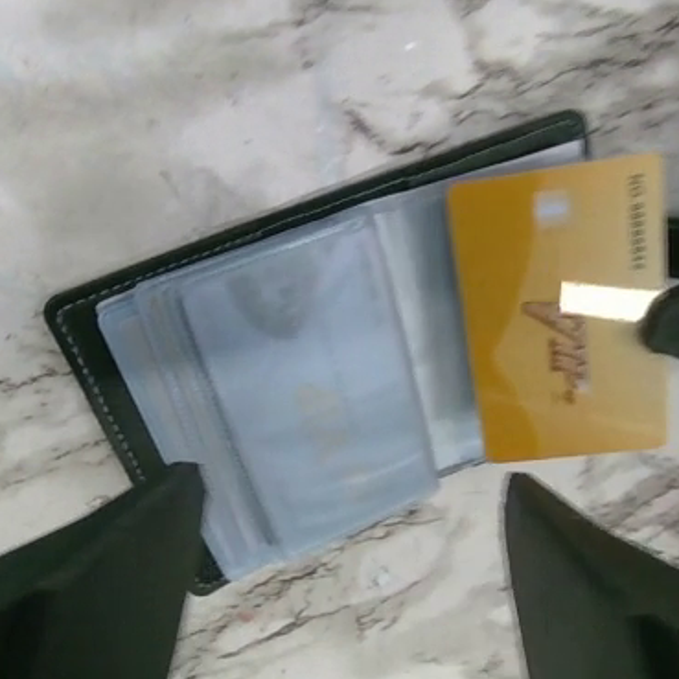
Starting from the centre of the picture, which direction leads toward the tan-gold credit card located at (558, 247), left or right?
right

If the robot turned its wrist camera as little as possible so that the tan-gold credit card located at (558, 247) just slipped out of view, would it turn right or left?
left

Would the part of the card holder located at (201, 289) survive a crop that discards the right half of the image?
yes

